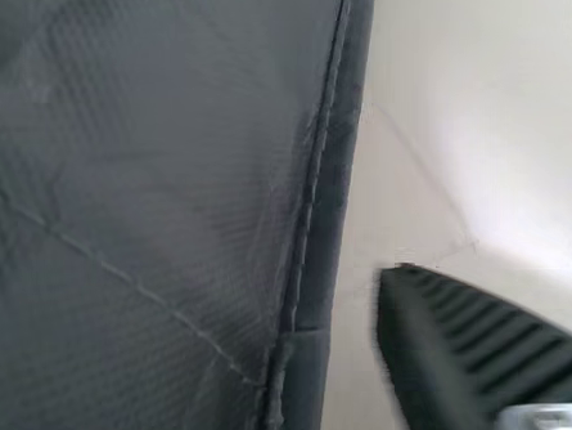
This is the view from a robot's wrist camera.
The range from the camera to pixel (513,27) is 0.19 meters.
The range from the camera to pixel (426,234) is 0.16 meters.
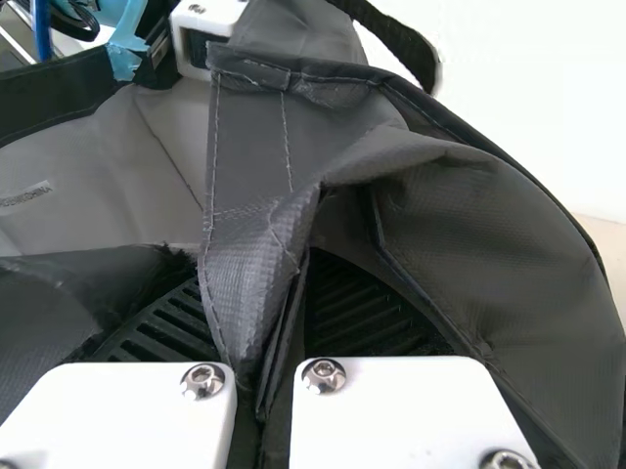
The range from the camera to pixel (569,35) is 0.30 meters.
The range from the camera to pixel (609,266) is 0.37 meters.
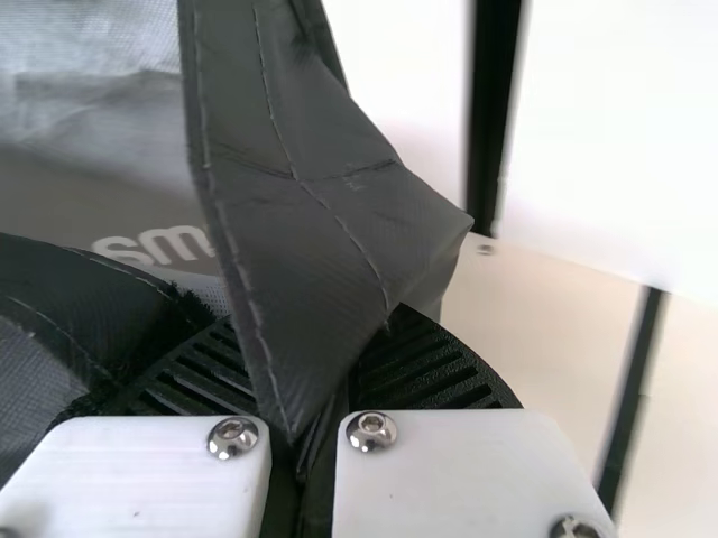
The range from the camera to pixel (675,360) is 0.39 meters.
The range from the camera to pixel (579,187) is 0.39 meters.
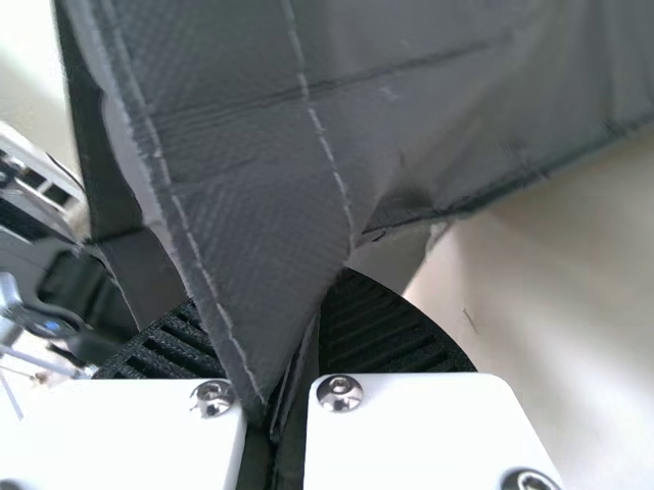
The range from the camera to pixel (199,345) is 0.09 meters.
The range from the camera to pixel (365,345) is 0.09 meters.
